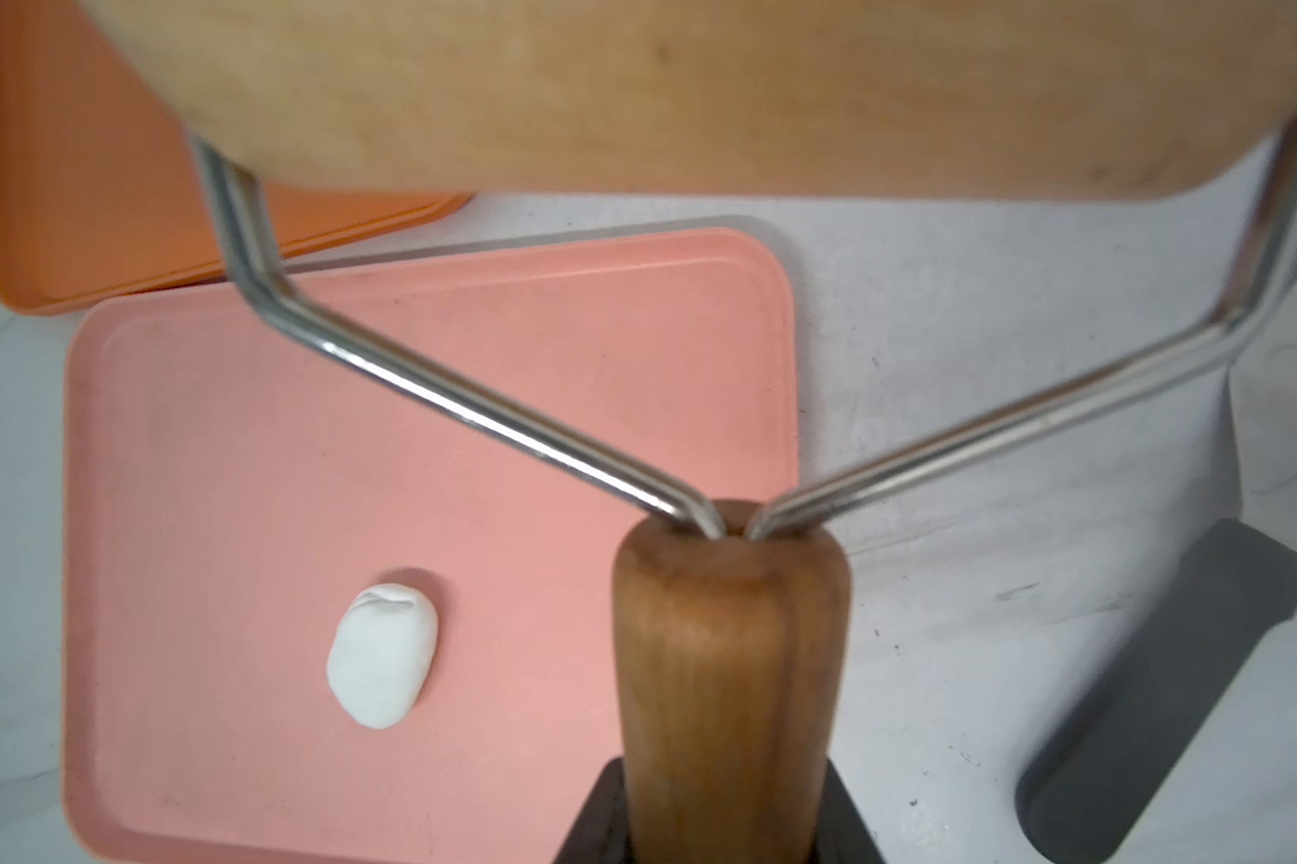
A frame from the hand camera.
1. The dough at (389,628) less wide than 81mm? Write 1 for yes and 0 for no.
1
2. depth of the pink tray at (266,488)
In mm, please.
269
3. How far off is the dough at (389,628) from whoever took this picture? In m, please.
0.239
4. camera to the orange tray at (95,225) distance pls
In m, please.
0.294
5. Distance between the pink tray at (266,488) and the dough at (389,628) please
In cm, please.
10.3
